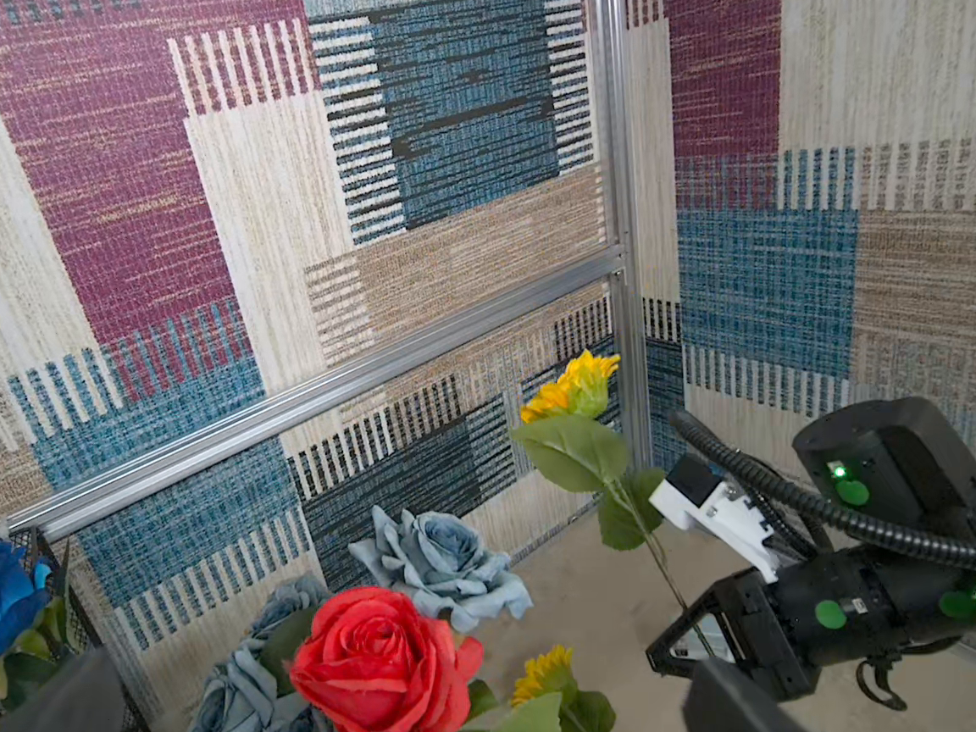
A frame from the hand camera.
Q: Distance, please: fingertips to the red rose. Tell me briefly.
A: Distance is 170mm.
